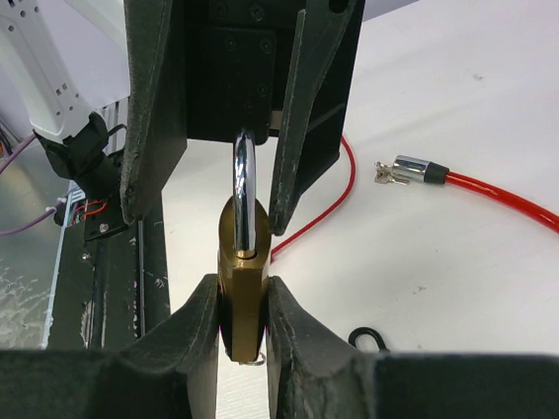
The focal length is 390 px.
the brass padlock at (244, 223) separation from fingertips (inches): 2
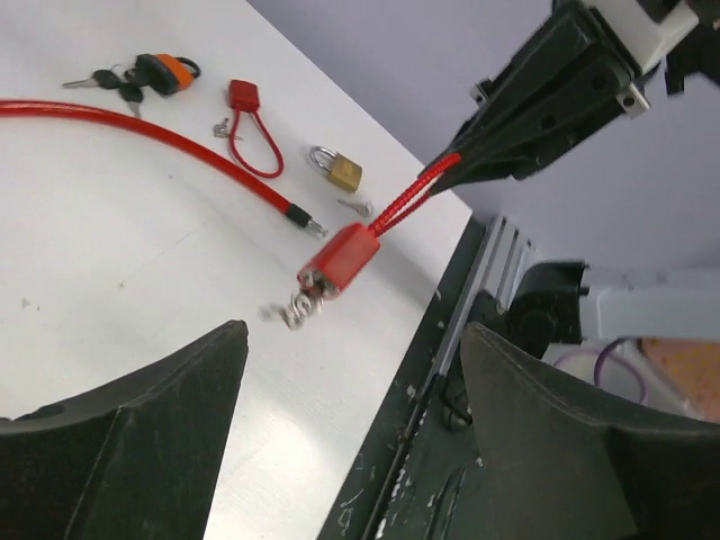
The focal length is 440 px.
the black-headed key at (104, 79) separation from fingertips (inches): 17
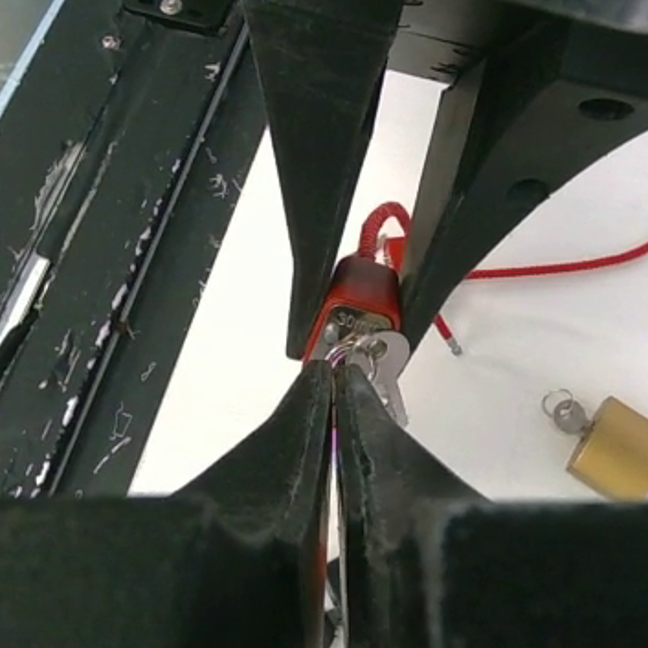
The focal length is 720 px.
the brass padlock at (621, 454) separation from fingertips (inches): 11
